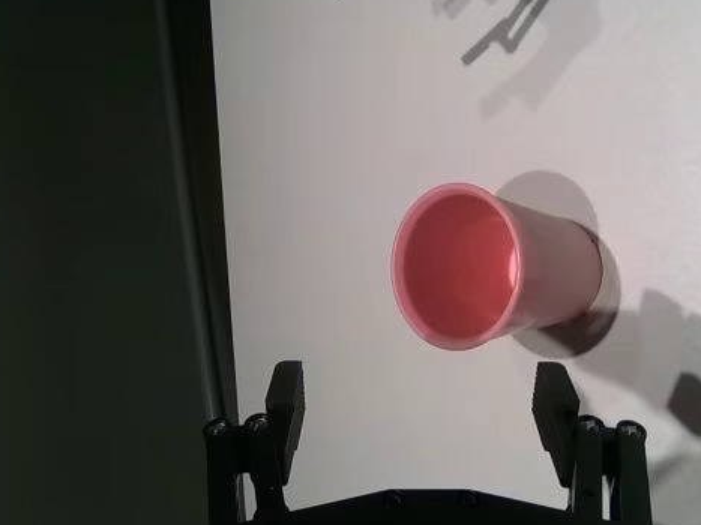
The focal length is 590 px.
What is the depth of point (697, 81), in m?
0.25
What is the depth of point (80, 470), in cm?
78.7
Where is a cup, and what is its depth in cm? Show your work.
Position in the image: (485, 266)
Edges: (394, 243), (583, 313)
Size in the image = sqrt((583 - 394)^2 + (313 - 243)^2) = 202 px
Physical size ≈ 9.5 cm
Distance from the camera = focal length * physical size / size in the image = 590 * 9.5 / 202 = 27.7 cm
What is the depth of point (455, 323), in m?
0.26
